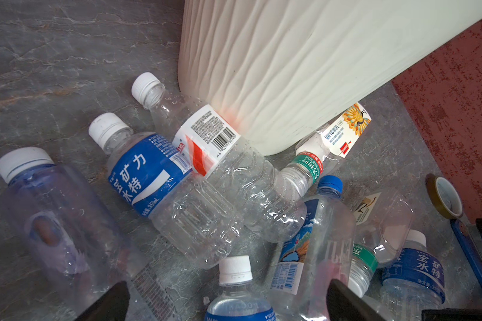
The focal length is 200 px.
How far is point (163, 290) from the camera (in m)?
0.159
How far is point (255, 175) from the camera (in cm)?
20.6
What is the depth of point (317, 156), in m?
0.268
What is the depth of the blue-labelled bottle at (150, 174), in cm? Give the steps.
Actual span ≈ 16.2 cm
Edge pixels: (95, 119), (229, 253)
Span in the image = √((229 − 95)² + (253 − 119)²) = 190 px
Distance = focal length × actual span / span in the image = 200 × 16.2 / 190 = 17.1 cm
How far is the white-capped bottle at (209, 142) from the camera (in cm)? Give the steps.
Actual span ≈ 22.5 cm
Edge pixels: (144, 72), (295, 233)
Span in the image = √((295 − 144)² + (233 − 72)²) = 221 px
Distance = focal length × actual span / span in the image = 200 × 22.5 / 221 = 20.4 cm
